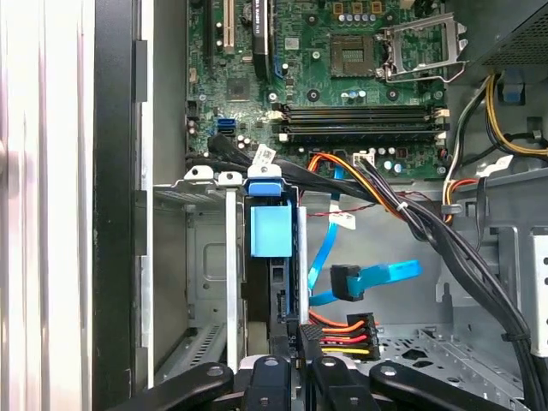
Question: The blue block at <271, 222>: how wide? (in cm)
Answer: 2.1

Question: which one closer to camera, the motherboard at <286, 74> or the blue block at <271, 222>?
Answer: blue block

